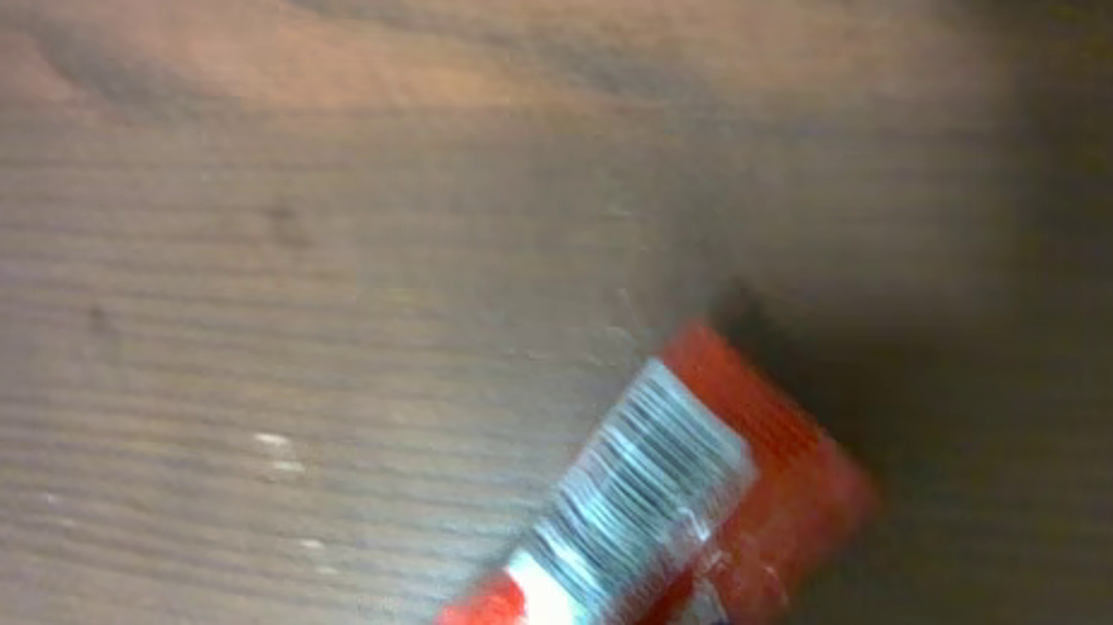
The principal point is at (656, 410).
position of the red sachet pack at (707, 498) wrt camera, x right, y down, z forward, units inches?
[0.3, 0.5, 4.0]
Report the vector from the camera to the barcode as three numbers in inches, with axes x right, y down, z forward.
[0.0, 0.3, 4.1]
